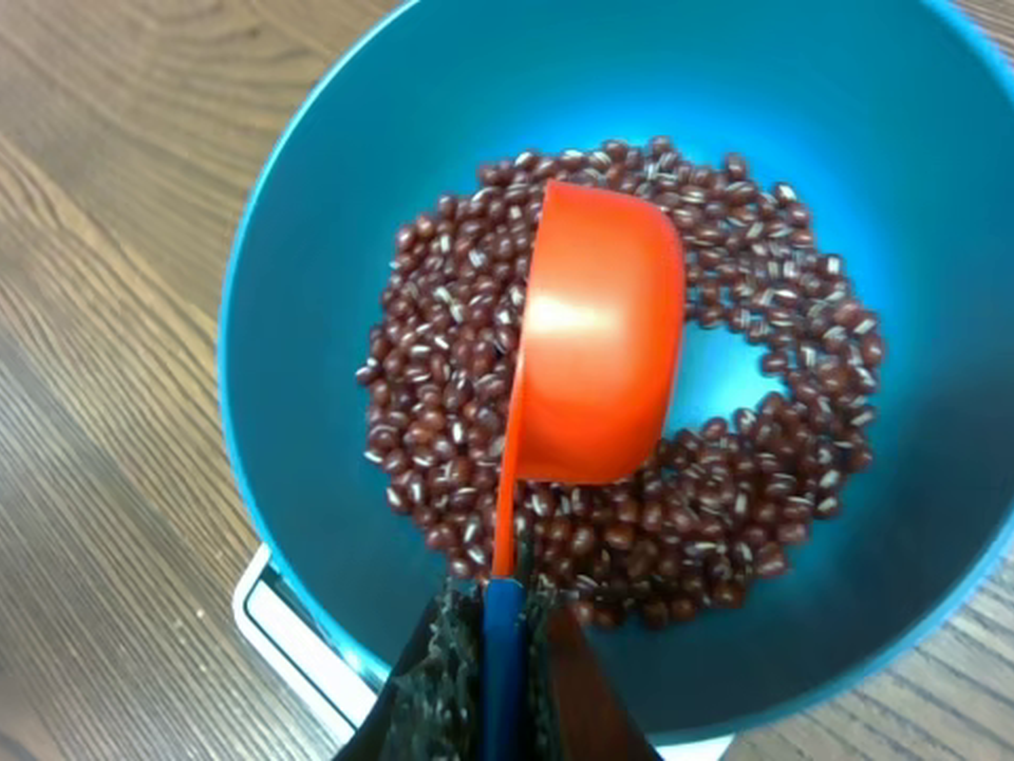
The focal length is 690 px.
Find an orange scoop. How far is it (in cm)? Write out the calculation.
Location: (607, 271)
Edges: (516, 377), (668, 400)
Size in pixels = sqrt((668 - 516)^2 + (400 - 377)^2) = 154 px
Real size: about 2.9 cm
Depth = focal length * real size / size in pixels = 690 * 2.9 / 154 = 13.0 cm
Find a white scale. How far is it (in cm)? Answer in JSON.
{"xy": [336, 685], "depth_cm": 22.3}
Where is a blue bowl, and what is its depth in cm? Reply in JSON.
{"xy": [875, 108], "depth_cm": 14.8}
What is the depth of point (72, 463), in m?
0.296
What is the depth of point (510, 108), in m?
0.192
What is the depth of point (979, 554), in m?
0.105
